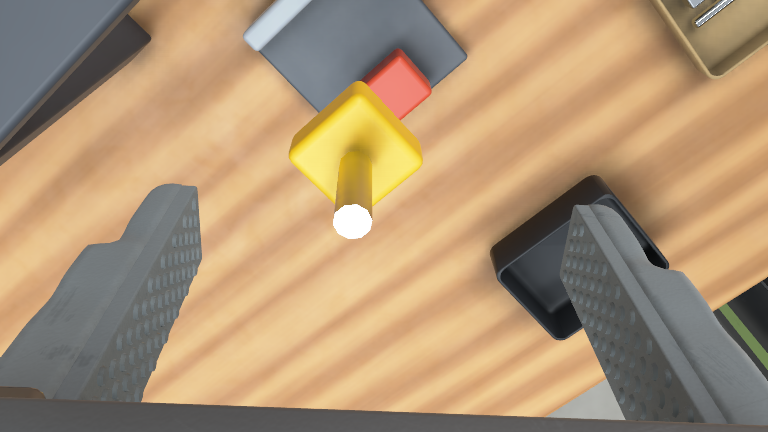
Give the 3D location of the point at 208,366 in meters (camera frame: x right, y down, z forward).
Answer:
(-0.175, 0.150, 0.683)

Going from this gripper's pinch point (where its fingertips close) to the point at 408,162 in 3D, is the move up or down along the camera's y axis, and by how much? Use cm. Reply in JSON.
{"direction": "up", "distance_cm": 3.0}

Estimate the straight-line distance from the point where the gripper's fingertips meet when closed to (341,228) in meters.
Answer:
0.116

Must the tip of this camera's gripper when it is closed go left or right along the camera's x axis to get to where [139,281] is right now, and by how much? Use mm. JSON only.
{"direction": "left", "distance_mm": 43}

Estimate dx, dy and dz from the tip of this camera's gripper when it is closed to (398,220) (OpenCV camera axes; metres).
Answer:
(0.013, 0.000, 0.448)

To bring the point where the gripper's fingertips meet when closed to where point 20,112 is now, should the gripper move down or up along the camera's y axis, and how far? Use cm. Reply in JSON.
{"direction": "up", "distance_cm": 3.9}

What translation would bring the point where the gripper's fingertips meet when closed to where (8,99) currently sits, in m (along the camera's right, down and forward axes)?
(-0.126, -0.043, 0.065)

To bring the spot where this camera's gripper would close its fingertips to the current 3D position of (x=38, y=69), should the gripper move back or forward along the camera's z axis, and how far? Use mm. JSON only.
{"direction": "forward", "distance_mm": 61}

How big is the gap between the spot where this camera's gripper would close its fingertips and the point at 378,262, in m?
0.469

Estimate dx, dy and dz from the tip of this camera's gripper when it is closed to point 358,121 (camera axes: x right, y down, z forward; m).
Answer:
(-0.012, -0.048, 0.160)

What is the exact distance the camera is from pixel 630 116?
0.572m

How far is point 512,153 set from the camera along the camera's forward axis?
0.585m

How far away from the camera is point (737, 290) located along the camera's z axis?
2.140 feet

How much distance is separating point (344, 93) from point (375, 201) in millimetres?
56

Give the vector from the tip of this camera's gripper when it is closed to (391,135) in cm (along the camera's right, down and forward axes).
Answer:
(0.3, -4.2, 16.4)

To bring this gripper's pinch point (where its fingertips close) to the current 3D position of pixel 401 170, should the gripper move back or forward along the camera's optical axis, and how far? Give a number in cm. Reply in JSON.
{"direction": "forward", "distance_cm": 17.2}

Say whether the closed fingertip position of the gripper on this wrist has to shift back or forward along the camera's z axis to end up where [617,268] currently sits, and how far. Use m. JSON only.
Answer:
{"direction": "back", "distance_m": 0.029}

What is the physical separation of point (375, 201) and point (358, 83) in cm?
5.9

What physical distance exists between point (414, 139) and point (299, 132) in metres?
0.059

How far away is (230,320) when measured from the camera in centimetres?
65.8
